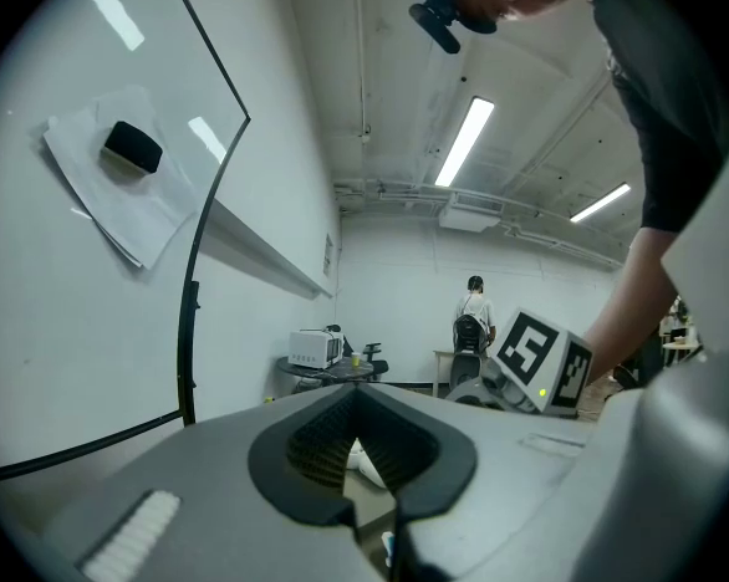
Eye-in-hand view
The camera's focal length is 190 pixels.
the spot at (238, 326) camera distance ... 0.9 m.
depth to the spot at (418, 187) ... 2.8 m.
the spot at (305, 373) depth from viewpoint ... 1.1 m.
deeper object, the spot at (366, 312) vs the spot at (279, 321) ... The spot at (366, 312).
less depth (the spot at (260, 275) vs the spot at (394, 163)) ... The spot at (260, 275).
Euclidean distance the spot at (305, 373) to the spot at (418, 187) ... 3.1 m.
